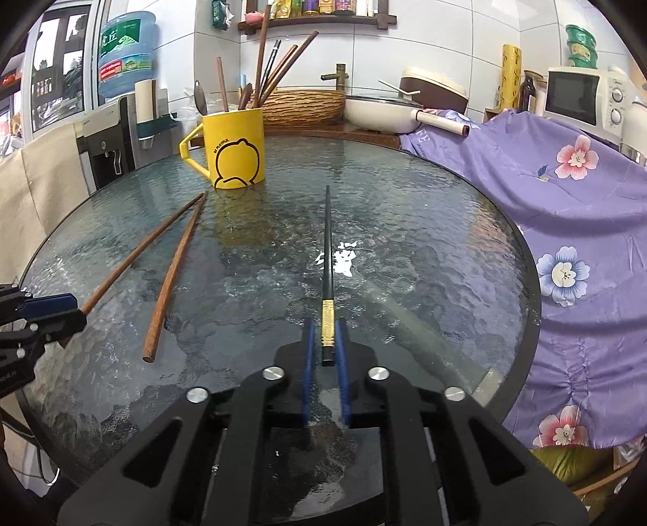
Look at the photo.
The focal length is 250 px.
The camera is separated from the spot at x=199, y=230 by 8.8 in.
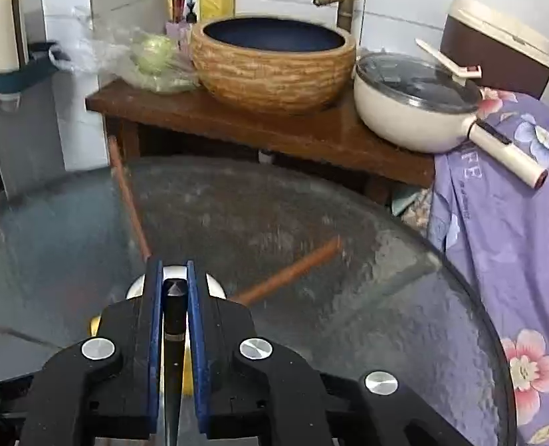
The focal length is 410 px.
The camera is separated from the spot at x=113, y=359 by 2.9 in.
